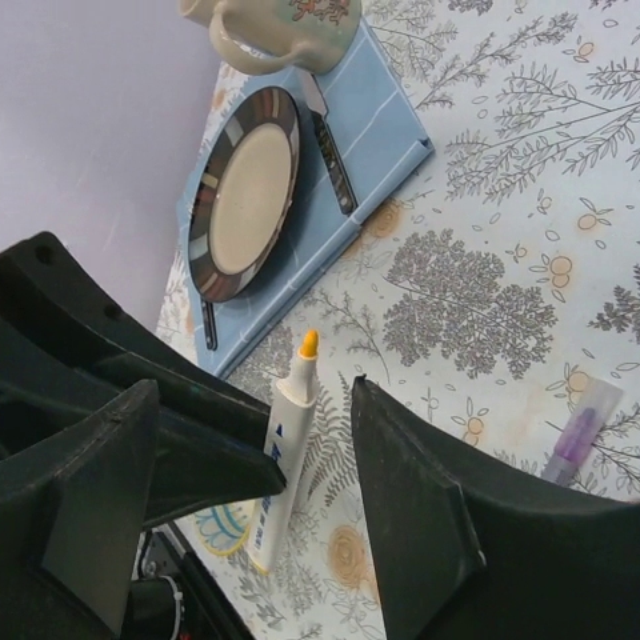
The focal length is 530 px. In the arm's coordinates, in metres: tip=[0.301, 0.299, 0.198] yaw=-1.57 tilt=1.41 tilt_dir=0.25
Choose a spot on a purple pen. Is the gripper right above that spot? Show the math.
Purple pen: at (602, 396)
Going straight down, the gripper lands at: (588, 449)
Offset right in the image ≈ 0.010 m
Offset up in the image ≈ 0.023 m
Image right, in the arm's axes = (cos(yaw), sin(yaw)) = (cos(-1.57), sin(-1.57)) = (0.001, -1.000)
Image up, in the arm's axes = (-sin(yaw), cos(yaw)) = (1.000, 0.001)
Move = offset right · image right + offset up · image up = 0.010 · (0.001, -1.000) + 0.023 · (1.000, 0.001) = (0.023, -0.010) m
New position = tip + move = (0.301, 0.299) + (0.023, -0.010) = (0.324, 0.289) m
Distance to move = √(0.023² + (-0.010)²) = 0.025 m
Lined up (within 0.02 m)? 0.025 ≥ 0.02, so no
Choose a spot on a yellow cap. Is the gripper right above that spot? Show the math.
Yellow cap: at (308, 350)
Going straight down, the gripper lands at: (588, 449)
Offset right in the image ≈ 0.022 m (measured in the arm's xy plane; from this camera angle, the point appears left of the landing spot)
Offset up in the image ≈ 0.007 m
Image right, in the arm's axes = (cos(yaw), sin(yaw)) = (cos(-1.57), sin(-1.57)) = (0.001, -1.000)
Image up, in the arm's axes = (-sin(yaw), cos(yaw)) = (1.000, 0.001)
Move = offset right · image right + offset up · image up = 0.022 · (0.001, -1.000) + 0.007 · (1.000, 0.001) = (0.007, -0.022) m
New position = tip + move = (0.301, 0.299) + (0.007, -0.022) = (0.308, 0.277) m
Distance to move = √(0.007² + (-0.022)²) = 0.023 m
Lined up (within 0.02 m)? 0.023 ≥ 0.02, so no
